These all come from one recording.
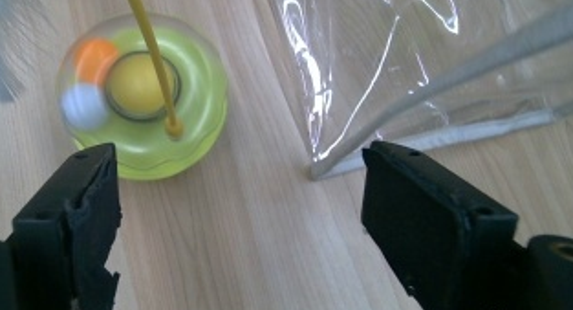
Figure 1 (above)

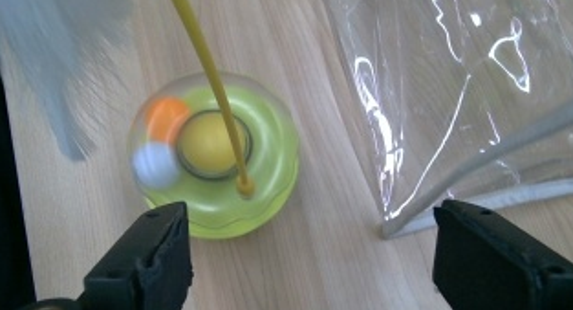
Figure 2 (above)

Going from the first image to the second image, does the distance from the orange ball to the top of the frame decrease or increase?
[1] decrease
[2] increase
2

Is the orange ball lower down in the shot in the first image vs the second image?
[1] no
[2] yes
1

